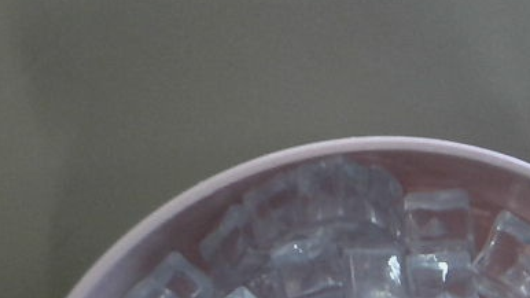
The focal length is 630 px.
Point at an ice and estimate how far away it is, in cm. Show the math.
Position in the image: (438, 223)
Endpoints: (404, 221), (471, 221)
Apparent span = 471 - 404 = 67 px
True span ≈ 2.3 cm
Depth = focal length * true span / apparent span = 630 * 2.3 / 67 = 21.6 cm
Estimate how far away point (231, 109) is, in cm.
26.3
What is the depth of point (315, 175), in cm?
19.8
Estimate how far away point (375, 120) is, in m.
0.265
